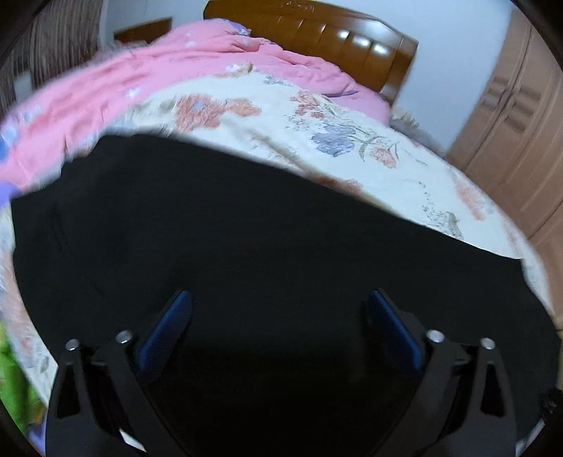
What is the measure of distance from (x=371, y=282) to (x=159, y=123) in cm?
27.0

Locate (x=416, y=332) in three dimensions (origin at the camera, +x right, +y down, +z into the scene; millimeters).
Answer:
(55, 41, 68)

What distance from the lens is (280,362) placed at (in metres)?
0.103

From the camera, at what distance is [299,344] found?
0.108 m

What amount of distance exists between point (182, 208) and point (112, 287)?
6.2 centimetres

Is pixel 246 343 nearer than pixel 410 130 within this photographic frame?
Yes

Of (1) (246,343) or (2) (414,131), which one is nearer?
(1) (246,343)

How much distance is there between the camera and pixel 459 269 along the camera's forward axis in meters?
0.149

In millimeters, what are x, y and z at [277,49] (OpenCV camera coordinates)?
(-18, -1075, 946)

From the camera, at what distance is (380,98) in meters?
1.067

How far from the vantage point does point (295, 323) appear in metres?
0.110

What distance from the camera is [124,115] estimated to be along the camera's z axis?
0.663 ft

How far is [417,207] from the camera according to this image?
0.697ft

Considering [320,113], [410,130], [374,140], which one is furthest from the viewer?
[410,130]

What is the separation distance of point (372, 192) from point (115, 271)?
0.730 feet

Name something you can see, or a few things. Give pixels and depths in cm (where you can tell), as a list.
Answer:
- wooden headboard [334,35]
- pink duvet [158,74]: 45.6 cm
- pants [246,229]: 12.6 cm

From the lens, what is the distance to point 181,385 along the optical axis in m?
0.087

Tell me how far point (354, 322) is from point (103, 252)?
14.8 cm
